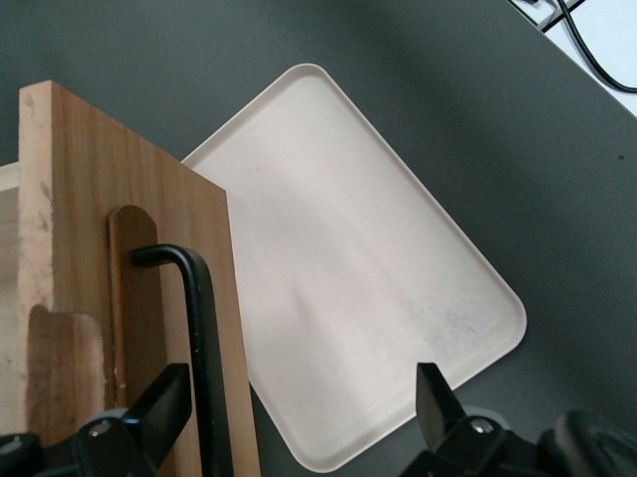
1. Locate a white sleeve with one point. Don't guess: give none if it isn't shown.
none
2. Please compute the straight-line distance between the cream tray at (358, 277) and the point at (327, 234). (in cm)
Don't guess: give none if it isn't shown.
Approx. 5.9 cm.
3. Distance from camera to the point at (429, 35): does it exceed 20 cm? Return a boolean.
True
